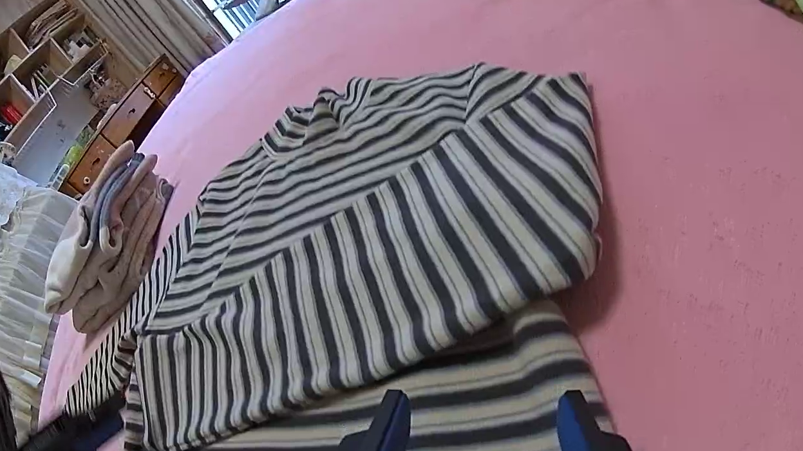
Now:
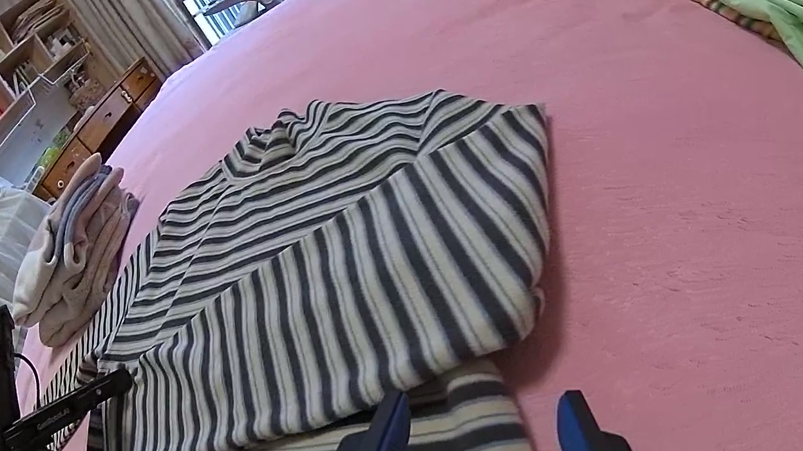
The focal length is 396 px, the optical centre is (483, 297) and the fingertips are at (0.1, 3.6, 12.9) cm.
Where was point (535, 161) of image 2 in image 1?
[582, 123]
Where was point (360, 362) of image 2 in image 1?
[424, 311]
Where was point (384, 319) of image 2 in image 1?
[448, 269]
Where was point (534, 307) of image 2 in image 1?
[595, 250]
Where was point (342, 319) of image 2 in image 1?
[404, 273]
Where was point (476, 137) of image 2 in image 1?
[523, 103]
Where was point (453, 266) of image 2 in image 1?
[516, 216]
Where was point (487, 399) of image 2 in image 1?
[552, 336]
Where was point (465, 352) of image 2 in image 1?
[533, 292]
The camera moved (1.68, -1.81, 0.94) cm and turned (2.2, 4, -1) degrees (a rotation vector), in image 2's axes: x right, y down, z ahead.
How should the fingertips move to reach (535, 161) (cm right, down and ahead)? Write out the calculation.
In image 1: (582, 123)
Lens distortion: too large to triangulate
Depth ≈ 22.2 cm
Right of the camera ≈ 3.0 cm
Down from the camera ≈ -8.0 cm
From the fingertips = (right, down, depth) − fingertips = (3.0, -8.0, 22.2) − (0.1, 3.6, 12.9) = (2.9, -11.6, 9.3) cm
Between the fingers? no
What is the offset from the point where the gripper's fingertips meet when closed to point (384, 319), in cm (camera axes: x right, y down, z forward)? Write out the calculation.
In image 1: (448, 269)
Lens distortion: small
Corrected for the turn = (448, 269) rotated by (-2.2, -4, 1) degrees = (420, 283)
Disparity in x = 420 − 384 = 36 px
Pixels from centre = 420 − 483 = -63 px
Depth = (focal length × move right − pixels from centre × move ahead) ÷ disparity = (396 × 1.68 − (-63) × 0.94) ÷ 36 = (665.28 − (-59.22)) ÷ 36 = 724.5 ÷ 36 = 20.1 cm
Right of the camera ≈ -5.2 cm
Down from the camera ≈ 1.2 cm
From the fingertips = (right, down, depth) − fingertips = (-5.2, 1.2, 20.1) − (0.1, 3.6, 12.9) = (-5.3, -2.4, 7.2) cm
Between the fingers? no
